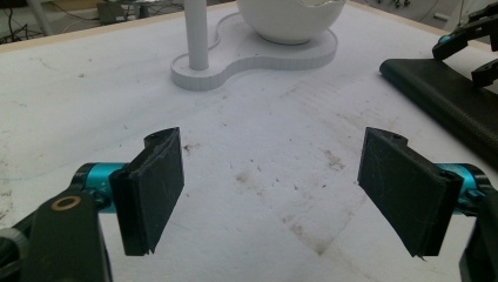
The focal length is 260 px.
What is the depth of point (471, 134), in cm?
22.1
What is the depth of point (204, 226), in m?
0.16
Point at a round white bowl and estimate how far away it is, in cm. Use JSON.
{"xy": [288, 20], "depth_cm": 28.5}
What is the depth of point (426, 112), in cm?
25.9
